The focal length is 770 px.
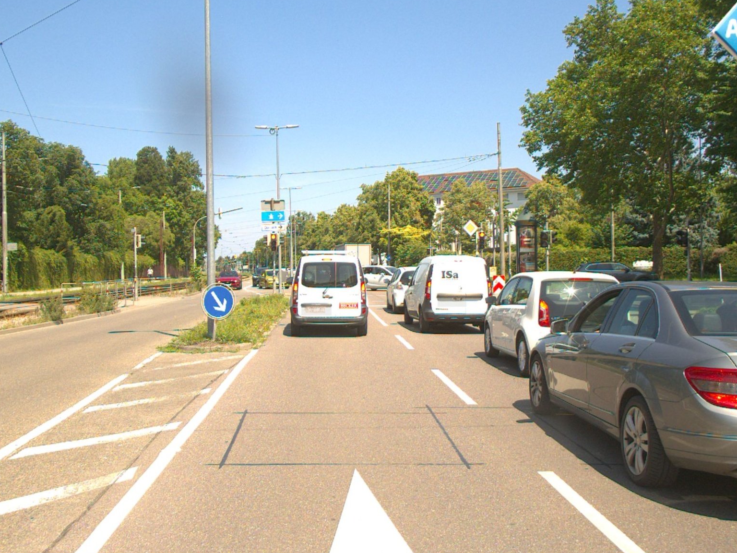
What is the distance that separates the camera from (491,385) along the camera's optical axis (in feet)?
33.7

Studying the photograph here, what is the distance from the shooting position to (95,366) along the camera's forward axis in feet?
40.3

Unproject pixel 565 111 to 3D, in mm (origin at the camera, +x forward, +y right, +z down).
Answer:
(51130, 12894, -10293)

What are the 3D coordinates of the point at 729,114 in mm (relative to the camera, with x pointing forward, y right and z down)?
(29875, 13662, -5861)

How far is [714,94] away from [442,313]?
50.8 feet

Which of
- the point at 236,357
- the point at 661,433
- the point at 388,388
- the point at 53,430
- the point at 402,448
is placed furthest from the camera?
the point at 236,357

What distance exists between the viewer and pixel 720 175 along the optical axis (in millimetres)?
53202

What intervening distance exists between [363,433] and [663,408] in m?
2.87

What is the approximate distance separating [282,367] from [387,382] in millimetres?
2161

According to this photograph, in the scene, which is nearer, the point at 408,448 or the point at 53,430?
the point at 408,448

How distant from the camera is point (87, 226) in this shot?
78797 millimetres

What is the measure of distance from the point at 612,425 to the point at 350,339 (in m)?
10.3

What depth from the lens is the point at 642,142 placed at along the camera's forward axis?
48160 mm

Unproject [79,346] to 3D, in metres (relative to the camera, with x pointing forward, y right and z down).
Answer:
(15.78, -5.95, 1.37)

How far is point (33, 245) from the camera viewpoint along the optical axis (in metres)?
66.0

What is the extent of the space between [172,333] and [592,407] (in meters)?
13.5

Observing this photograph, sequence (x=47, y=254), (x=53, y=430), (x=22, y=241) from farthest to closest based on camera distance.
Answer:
1. (x=47, y=254)
2. (x=22, y=241)
3. (x=53, y=430)

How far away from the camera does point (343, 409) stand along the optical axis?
27.7 feet

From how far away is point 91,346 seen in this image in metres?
15.8

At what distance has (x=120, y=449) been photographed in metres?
6.52

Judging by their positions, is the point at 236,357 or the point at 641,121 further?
the point at 641,121

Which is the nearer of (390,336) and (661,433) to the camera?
(661,433)

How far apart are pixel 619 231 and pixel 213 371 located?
218 feet
